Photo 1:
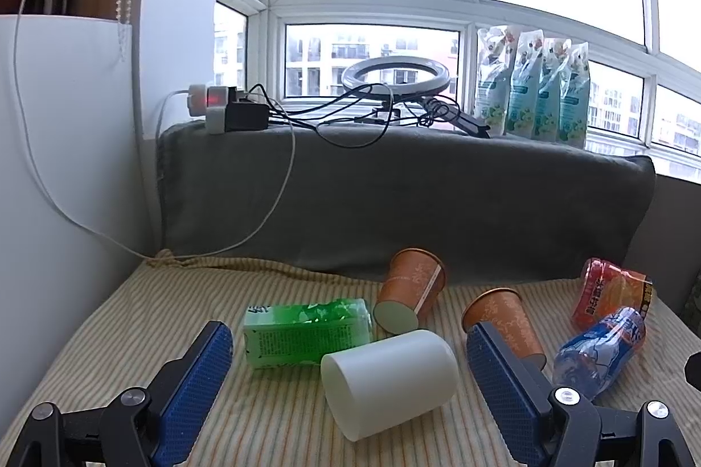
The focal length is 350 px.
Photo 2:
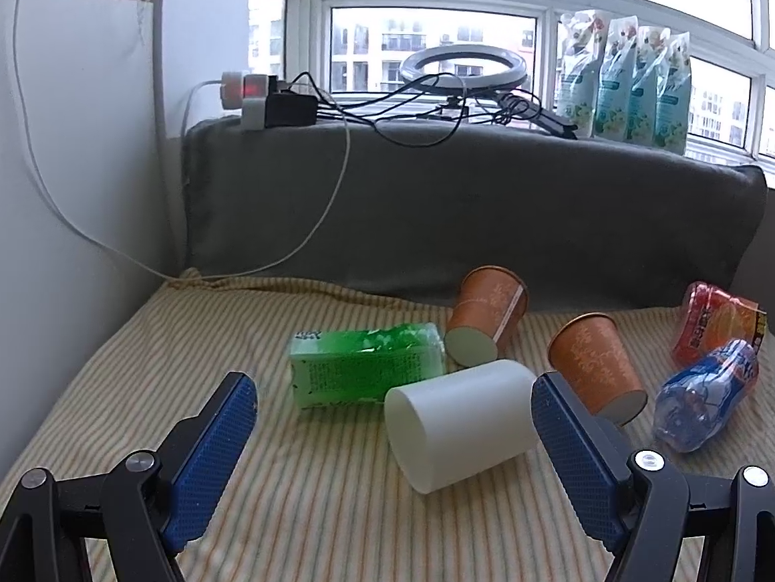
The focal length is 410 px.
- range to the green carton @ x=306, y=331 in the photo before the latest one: 30.0 cm
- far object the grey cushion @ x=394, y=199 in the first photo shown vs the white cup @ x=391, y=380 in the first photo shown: the grey cushion
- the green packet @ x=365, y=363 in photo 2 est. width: 5.6 cm
